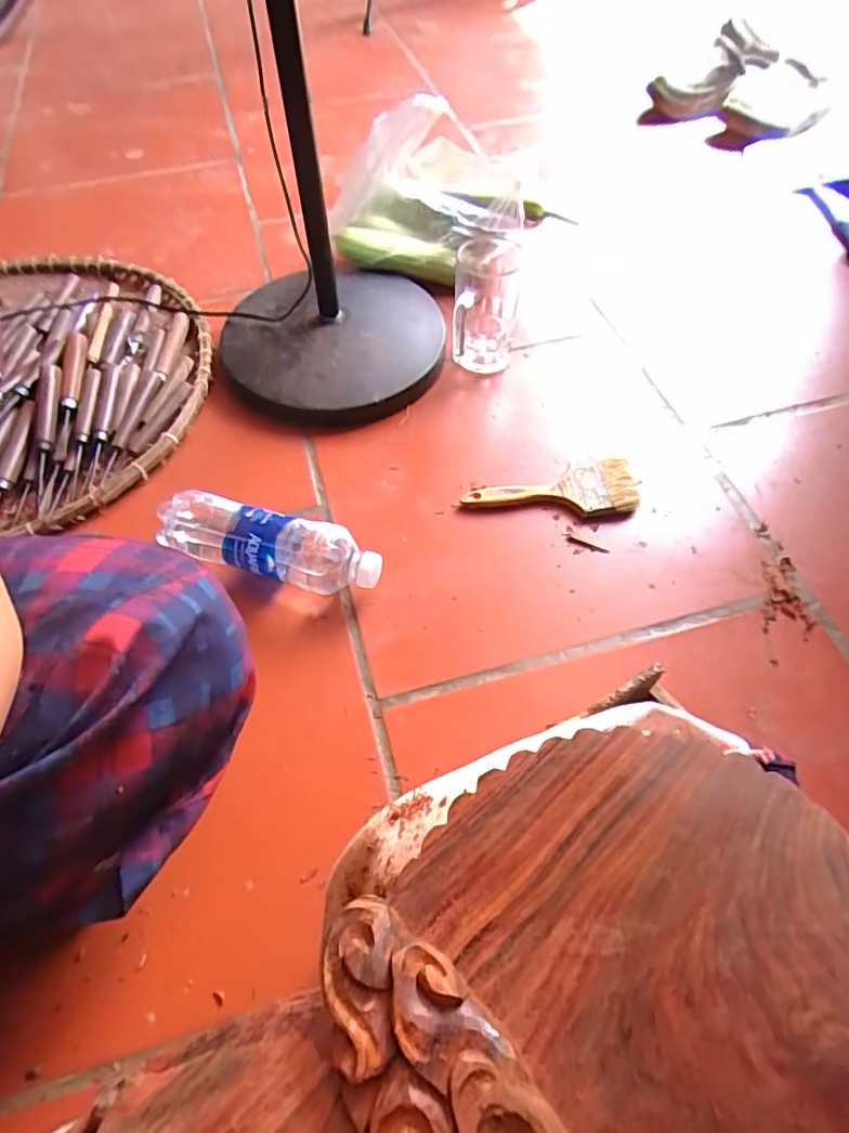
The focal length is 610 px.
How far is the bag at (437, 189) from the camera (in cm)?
76.0
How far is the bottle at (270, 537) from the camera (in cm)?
56.7
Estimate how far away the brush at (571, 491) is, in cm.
62.7
